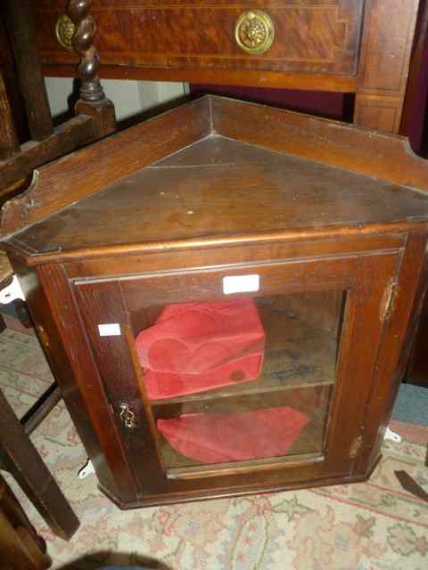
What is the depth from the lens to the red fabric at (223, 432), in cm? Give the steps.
Edges: (159, 432), (308, 421)
Physical size across the view ≈ 34.1 cm
Apparent size = √((308 − 159)² + (432 − 421)²) = 149 px
Focal length ≈ 480 px
Distance = focal length × physical size ÷ apparent size = 480 × 34.1 ÷ 149 = 109.9 cm
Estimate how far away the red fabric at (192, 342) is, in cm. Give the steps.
Edges: (138, 358), (264, 333)
Physical size across the view ≈ 25.7 cm
Apparent size = √((264 − 138)² + (358 − 333)²) = 128 px
Distance = focal length × physical size ÷ apparent size = 480 × 25.7 ÷ 128 = 96.4 cm
